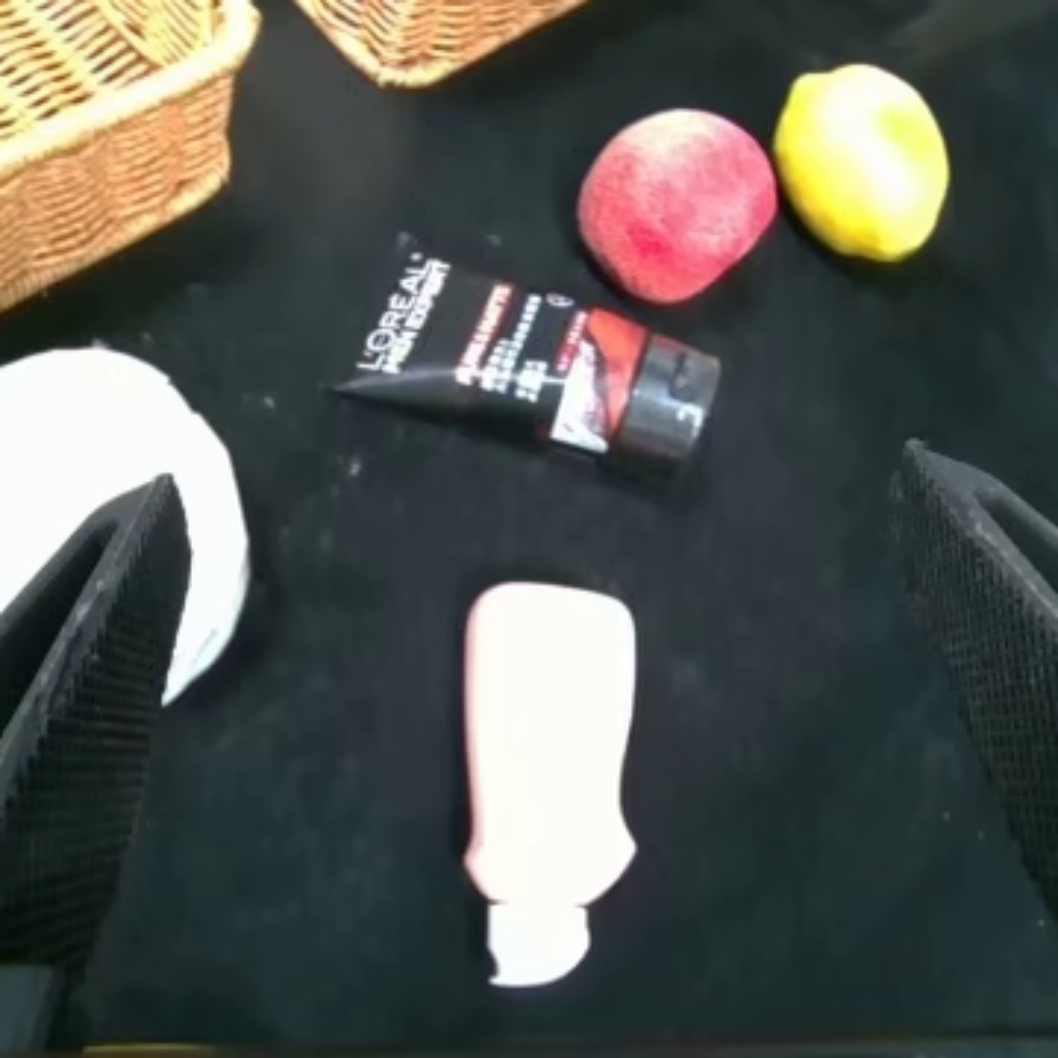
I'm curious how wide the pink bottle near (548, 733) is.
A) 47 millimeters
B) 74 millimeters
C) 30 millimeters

A) 47 millimeters

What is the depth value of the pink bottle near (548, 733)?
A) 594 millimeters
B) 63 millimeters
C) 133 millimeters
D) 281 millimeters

D) 281 millimeters

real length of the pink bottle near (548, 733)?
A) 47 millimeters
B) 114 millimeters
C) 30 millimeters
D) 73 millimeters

B) 114 millimeters

